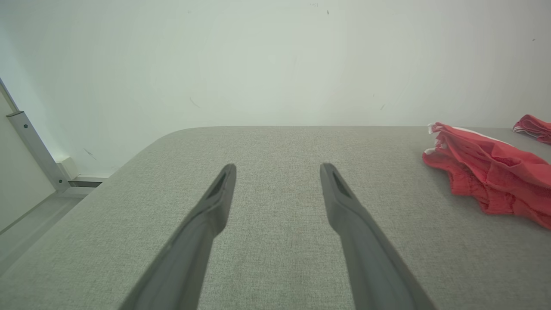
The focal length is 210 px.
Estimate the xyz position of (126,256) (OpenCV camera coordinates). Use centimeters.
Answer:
(-16.0, 10.1, 21.8)

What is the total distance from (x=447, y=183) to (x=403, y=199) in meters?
0.082

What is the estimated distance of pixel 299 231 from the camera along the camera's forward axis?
23.4cm

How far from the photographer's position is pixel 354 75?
606 millimetres

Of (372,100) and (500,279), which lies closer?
(500,279)

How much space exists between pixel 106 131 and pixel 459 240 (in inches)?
38.70

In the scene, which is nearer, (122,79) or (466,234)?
(466,234)

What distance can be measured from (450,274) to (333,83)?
0.554 metres

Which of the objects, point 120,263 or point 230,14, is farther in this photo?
point 230,14

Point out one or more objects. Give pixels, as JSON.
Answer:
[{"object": "gray metal bar", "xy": [34, 146]}]

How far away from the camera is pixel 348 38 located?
0.562 metres

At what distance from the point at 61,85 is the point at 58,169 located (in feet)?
0.969

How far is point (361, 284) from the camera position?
6.4cm

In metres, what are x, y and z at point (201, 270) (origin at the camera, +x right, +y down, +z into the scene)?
(-0.025, 0.037, 0.070)

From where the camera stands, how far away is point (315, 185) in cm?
29.2

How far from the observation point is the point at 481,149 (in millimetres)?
240

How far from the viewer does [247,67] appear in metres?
0.612

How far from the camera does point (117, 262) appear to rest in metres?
0.212
